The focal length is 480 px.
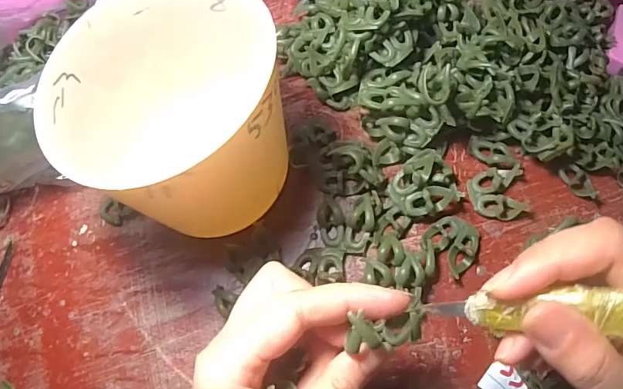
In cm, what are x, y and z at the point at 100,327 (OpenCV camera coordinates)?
(-13.7, 8.3, 27.7)

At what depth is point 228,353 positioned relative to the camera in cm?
17.4

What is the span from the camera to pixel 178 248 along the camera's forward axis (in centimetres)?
28.9

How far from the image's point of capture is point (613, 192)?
28.0 cm

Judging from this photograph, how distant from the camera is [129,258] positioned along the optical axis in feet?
0.958

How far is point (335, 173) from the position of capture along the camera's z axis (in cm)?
28.9

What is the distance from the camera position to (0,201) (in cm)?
31.6

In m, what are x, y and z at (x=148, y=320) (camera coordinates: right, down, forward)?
(-0.103, 0.077, 0.277)

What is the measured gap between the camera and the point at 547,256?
14.5cm

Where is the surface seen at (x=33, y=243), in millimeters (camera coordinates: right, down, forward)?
(-202, 30, 302)

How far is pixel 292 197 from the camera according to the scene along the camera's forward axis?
0.292 metres

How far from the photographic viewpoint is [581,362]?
5.14 inches

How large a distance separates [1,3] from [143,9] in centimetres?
15.1
